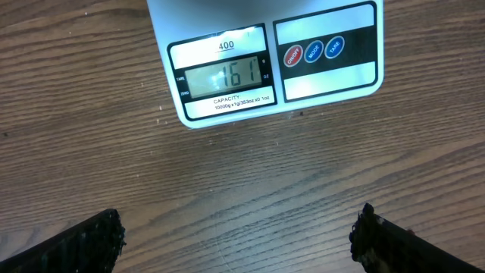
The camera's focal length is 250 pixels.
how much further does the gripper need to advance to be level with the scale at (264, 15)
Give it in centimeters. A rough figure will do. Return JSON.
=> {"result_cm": 11}
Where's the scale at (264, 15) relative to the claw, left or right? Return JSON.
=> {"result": "right"}
